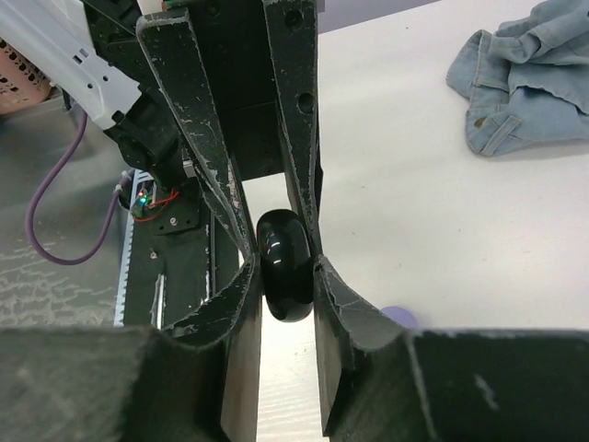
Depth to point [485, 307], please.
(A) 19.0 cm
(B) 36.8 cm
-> (B)
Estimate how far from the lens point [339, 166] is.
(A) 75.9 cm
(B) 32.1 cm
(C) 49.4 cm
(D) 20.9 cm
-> (C)
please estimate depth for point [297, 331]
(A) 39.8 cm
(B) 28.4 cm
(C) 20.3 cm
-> (A)
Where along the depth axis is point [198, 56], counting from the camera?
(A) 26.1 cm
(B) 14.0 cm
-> (B)
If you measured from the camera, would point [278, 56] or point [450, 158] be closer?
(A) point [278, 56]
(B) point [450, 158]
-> (A)
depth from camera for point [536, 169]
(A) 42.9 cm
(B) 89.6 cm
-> (A)
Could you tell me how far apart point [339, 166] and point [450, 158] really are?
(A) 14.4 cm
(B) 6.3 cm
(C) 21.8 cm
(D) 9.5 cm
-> (A)
